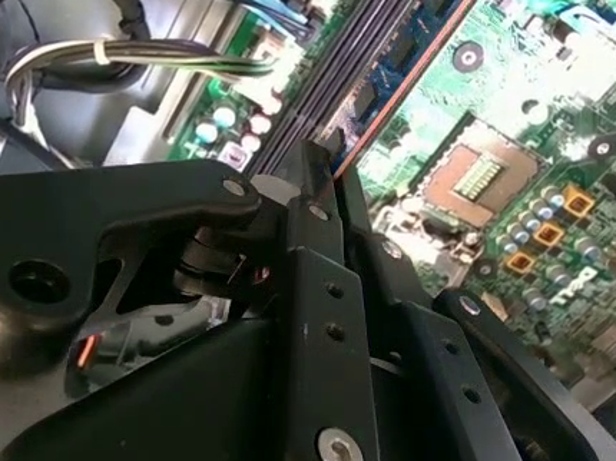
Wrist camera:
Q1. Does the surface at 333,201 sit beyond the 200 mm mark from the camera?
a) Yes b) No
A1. b

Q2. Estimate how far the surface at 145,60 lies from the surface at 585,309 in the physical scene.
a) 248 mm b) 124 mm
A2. a

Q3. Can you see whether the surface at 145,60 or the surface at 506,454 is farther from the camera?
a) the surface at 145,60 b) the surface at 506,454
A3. a

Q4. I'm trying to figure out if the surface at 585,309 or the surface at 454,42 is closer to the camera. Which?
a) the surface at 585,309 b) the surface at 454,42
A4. b

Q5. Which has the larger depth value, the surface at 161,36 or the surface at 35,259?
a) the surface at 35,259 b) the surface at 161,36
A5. b

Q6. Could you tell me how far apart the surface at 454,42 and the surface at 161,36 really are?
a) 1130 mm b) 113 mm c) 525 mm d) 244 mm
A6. b

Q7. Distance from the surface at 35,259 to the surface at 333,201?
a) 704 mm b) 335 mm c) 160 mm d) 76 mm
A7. d

